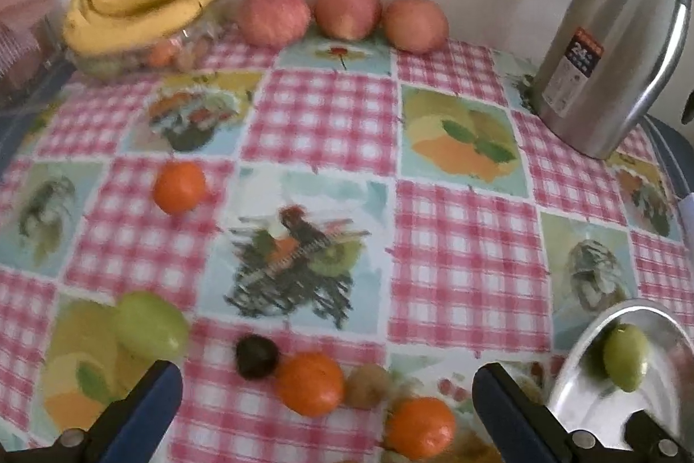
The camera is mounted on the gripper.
Swinging the camera left or right: which one points it more at the steel bowl @ (585,401)?

right

Compared with the right side of the image, does the left side show more or less of the steel bowl @ (585,401)?

less

